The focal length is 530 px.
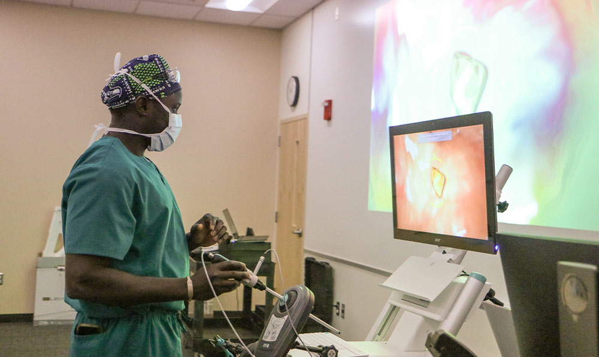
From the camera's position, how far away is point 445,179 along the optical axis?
1816 millimetres

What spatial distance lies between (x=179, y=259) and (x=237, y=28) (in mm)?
4637

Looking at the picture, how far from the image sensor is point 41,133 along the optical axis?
516cm

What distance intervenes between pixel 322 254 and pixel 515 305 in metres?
3.51

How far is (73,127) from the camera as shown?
5.24 m

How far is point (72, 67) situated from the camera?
17.2ft

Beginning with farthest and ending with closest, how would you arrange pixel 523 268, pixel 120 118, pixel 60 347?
pixel 60 347 > pixel 120 118 > pixel 523 268

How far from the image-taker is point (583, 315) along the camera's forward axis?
29.2 inches

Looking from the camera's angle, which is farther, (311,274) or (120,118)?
(311,274)

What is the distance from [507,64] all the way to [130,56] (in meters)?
3.98

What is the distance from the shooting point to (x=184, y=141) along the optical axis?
551 centimetres

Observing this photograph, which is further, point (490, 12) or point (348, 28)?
point (348, 28)

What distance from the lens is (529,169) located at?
237 cm

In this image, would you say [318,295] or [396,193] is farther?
[318,295]

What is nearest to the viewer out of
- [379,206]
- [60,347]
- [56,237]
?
[379,206]

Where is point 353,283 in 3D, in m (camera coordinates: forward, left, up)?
(3.96, -0.40, -0.78)

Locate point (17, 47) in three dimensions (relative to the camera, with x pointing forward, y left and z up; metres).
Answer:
(5.11, 2.71, 1.26)

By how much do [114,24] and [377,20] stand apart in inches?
115

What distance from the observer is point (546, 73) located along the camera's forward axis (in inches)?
90.9

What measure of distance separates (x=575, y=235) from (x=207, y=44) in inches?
171

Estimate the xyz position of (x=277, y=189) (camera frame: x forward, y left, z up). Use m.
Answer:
(5.77, 0.24, -0.12)

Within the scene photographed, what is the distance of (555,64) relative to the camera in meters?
2.27

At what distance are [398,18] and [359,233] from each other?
1521 mm
